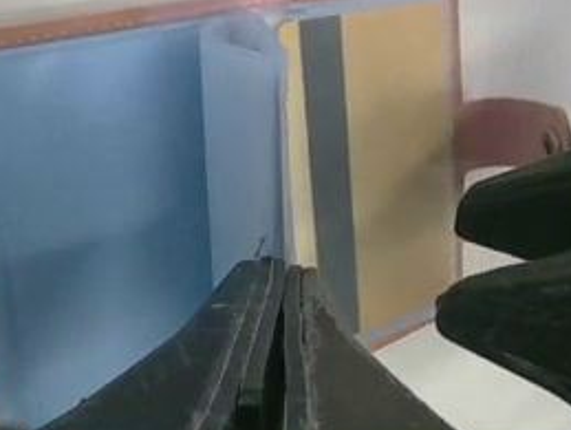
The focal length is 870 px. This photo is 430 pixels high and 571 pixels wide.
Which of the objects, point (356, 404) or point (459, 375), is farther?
point (459, 375)

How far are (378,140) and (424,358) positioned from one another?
0.076 meters

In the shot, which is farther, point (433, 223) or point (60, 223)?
point (433, 223)

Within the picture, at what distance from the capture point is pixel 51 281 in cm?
17.8

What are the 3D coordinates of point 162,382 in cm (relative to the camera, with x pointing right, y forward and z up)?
(-1.3, 9.2, -1.8)

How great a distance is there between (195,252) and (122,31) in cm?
5.2

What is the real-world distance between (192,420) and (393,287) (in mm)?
167

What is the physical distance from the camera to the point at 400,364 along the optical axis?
258 mm

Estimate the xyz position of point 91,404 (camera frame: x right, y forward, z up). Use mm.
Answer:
(-19, 87, -19)

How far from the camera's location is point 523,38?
0.264 meters

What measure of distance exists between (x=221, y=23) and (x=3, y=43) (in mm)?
48

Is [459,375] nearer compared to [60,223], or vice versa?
[60,223]

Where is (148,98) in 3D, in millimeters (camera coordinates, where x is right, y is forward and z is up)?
(-29, 182, 25)

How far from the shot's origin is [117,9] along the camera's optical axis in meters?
0.178

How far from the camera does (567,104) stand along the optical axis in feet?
0.939

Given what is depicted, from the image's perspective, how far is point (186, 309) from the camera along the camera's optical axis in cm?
19.9

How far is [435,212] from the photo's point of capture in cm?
24.8

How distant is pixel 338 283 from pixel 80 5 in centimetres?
9.9

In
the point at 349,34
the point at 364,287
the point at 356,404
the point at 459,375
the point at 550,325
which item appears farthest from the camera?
the point at 459,375

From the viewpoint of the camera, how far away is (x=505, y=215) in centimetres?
20.4

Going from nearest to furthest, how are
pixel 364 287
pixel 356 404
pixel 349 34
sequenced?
pixel 356 404 < pixel 349 34 < pixel 364 287

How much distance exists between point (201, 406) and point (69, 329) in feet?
0.341

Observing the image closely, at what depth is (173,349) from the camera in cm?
10.2
